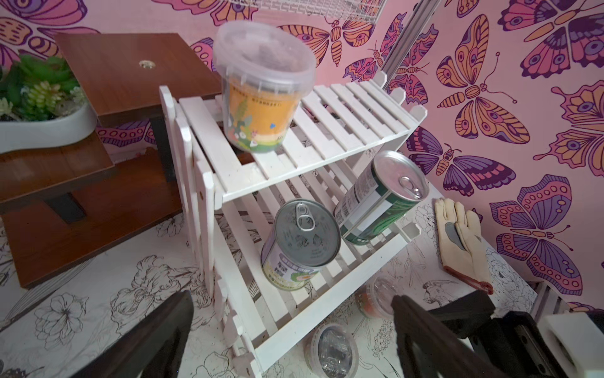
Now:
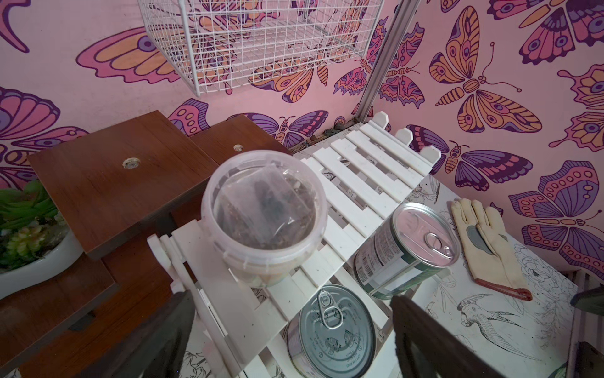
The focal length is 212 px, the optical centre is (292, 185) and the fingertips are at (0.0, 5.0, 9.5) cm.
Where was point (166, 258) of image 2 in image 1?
[174, 111]
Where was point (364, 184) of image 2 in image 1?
[355, 118]
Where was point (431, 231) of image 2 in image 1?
[406, 175]
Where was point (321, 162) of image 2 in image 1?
[320, 95]
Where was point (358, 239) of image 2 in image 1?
[340, 150]
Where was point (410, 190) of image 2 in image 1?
[394, 136]
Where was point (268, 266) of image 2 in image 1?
[260, 88]
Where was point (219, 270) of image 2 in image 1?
[215, 131]
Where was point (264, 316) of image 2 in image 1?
[247, 173]
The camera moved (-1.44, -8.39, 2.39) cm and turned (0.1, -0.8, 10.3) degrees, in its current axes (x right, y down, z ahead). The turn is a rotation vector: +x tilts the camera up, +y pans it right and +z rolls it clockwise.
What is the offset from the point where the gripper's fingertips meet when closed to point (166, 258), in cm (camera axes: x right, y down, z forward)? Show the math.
In image 1: (174, 111)
Lens distortion: small, but non-square pixels can throw off triangulation
Estimated depth ≈ 14.5 cm
Right of the camera ≈ -8.6 cm
Down from the camera ≈ 4.7 cm
Offset = (right, down, depth) − fingertips = (-8.6, 4.7, 14.5) − (0.0, 5.0, 9.5) = (-8.6, -0.3, 5.0) cm
Is that point where the fingertips would close? no
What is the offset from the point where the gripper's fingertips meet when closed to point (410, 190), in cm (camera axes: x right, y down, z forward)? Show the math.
In image 1: (394, 136)
Lens distortion: small
With the camera's turn undone = (394, 136) rotated by (-0.1, 0.8, -10.3) degrees = (387, 118)
Shift in y = 118 − 190 = -72 px
Pixels from centre = 118 − 185 = -67 px
Depth = (focal length × move down − pixels from centre × move ahead) ÷ shift = (212 × (-8.39) − (-67) × 2.39) ÷ (-72) = (-1778.68 − (-160.13)) ÷ (-72) = -1618.55 ÷ (-72) = 22.5 cm
Right of the camera = (x − centre x) × depth ÷ focal length = (410 − 292) × 22.5 ÷ 212 = 12.5 cm
Down from the camera = (y − centre y) × depth ÷ focal length = (190 − 185) × 22.5 ÷ 212 = 0.5 cm
Offset = (right, down, depth) − fingertips = (12.5, 0.5, 22.5) − (0.0, 5.0, 9.5) = (12.5, -4.5, 13.0) cm
Is that point where the fingertips would close? no
